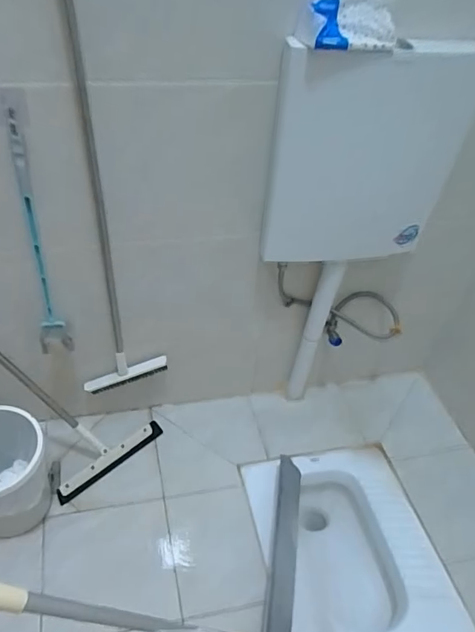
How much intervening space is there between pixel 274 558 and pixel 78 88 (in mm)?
1024

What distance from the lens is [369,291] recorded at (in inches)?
49.77

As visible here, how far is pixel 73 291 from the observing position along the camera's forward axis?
103.6cm

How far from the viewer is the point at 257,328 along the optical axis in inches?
47.89

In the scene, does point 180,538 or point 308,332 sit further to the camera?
point 308,332

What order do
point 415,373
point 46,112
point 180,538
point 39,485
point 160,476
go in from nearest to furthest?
point 46,112, point 39,485, point 180,538, point 160,476, point 415,373

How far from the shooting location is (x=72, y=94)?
81.7 cm

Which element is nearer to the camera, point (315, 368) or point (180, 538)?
point (180, 538)

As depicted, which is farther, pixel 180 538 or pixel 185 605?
pixel 180 538

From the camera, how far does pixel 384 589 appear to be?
3.451ft

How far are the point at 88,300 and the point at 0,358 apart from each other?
224 mm

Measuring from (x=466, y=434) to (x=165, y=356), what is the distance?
2.738 feet

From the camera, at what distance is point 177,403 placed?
4.419 ft

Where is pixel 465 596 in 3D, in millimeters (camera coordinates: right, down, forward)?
(523, 654, 1027)

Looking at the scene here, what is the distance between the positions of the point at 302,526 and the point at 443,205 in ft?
2.848

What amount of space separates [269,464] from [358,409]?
30.9 centimetres

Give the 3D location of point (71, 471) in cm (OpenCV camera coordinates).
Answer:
(-43.7, 41.7, 117.9)

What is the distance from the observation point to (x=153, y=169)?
2.960ft

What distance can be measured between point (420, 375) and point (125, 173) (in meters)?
0.947

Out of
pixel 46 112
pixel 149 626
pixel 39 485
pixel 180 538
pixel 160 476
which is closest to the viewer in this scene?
pixel 149 626

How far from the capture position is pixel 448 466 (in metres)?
1.234

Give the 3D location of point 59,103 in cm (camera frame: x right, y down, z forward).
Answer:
(-29.1, -33.2, 81.8)

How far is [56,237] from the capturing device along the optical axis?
94.7 cm
